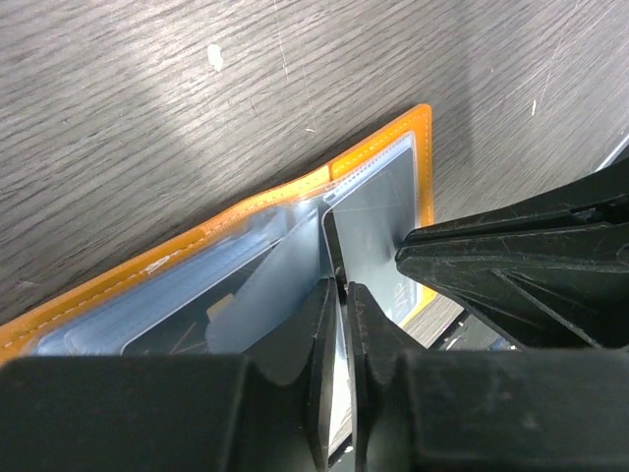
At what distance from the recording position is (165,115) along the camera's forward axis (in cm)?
10.8

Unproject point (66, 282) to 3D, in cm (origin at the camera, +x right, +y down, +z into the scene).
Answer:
(-6.0, 1.1, 10.7)

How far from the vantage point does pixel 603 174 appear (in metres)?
0.140

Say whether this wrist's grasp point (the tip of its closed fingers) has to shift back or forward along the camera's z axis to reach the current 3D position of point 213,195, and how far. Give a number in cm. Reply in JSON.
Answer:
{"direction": "back", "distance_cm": 2.6}

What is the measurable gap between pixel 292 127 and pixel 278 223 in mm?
30

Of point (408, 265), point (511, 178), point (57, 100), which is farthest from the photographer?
point (511, 178)

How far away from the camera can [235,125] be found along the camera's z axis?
120 mm

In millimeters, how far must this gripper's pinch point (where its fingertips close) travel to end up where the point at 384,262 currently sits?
34

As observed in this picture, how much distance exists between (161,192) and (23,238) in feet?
0.103

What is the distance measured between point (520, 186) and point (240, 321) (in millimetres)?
192

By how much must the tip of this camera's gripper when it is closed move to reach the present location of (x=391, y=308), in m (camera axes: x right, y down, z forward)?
(0.027, 0.014, 0.042)

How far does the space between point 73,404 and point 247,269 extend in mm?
100

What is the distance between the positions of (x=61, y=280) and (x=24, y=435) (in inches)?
3.33

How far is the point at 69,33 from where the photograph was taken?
0.297 ft

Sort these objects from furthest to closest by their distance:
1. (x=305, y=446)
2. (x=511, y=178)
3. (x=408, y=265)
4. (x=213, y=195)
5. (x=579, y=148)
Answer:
1. (x=579, y=148)
2. (x=511, y=178)
3. (x=408, y=265)
4. (x=213, y=195)
5. (x=305, y=446)

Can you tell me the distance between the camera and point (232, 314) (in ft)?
0.442

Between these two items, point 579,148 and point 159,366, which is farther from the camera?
point 579,148

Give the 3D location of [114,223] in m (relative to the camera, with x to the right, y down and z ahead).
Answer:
(-0.049, -0.003, 0.109)

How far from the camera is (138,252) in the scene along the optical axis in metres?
0.116

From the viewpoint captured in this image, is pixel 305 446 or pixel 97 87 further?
pixel 97 87

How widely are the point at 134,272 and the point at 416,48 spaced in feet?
0.397

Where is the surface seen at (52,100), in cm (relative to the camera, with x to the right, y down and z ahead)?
(-5.5, -2.8, 9.3)

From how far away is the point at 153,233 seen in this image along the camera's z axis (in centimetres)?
11.6

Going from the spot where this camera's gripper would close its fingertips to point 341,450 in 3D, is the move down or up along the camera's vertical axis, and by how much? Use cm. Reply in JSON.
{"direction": "down", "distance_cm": 9.4}

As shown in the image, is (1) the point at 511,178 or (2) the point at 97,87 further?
(1) the point at 511,178

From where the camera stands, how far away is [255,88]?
0.120 meters

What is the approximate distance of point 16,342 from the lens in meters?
0.102
